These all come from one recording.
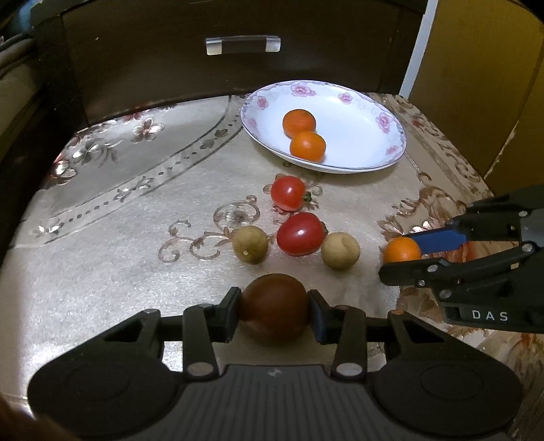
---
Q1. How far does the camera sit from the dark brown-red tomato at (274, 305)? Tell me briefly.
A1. I'd estimate 12.1 centimeters.

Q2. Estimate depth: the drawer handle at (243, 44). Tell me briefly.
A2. 23.3 centimeters or so.

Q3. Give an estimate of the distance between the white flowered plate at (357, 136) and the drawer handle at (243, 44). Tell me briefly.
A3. It's about 17.5 centimeters.

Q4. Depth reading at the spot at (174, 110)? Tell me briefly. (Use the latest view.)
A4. Depth: 27.7 centimeters.

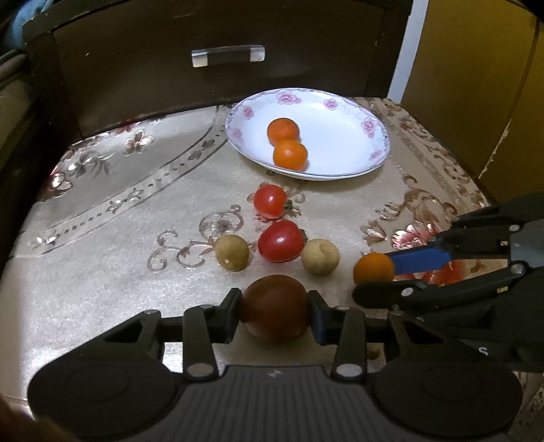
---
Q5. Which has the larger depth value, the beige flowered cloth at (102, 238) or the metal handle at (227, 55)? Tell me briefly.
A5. The metal handle.

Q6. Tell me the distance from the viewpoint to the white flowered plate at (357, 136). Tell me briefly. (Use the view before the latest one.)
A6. Approximately 26.7 centimeters.

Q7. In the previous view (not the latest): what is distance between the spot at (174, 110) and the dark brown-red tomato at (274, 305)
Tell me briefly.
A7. Somewhere around 28.0 centimeters.

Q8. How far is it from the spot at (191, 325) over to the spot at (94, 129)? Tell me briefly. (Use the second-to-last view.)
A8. Somewhere around 32.3 centimeters.

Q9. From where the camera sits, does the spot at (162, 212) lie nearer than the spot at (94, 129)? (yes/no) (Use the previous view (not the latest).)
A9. Yes.

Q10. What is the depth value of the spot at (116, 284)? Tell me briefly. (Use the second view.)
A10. Depth: 17.1 centimeters.

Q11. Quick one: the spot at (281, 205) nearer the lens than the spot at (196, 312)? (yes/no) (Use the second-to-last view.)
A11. No.

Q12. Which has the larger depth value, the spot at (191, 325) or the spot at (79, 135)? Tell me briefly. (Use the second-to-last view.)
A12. the spot at (79, 135)

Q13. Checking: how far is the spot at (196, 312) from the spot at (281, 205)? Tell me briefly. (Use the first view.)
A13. ~12.5 centimeters

